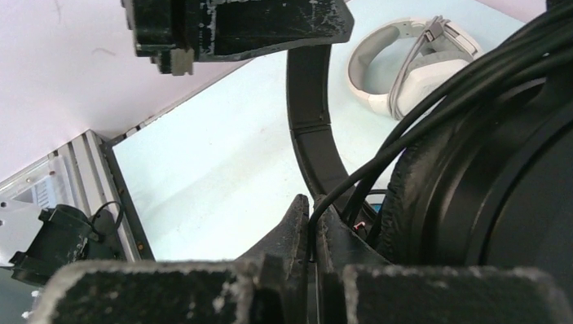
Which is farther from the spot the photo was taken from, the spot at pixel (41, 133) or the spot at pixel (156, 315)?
The spot at pixel (41, 133)
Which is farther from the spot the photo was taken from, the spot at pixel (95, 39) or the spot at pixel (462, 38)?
The spot at pixel (95, 39)
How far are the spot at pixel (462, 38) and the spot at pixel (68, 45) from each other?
61.2 cm
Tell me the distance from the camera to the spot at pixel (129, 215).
56.7 cm
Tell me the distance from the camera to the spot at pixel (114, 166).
65.2 cm
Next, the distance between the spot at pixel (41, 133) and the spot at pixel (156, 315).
77.1 cm
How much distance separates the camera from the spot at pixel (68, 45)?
59.5 cm
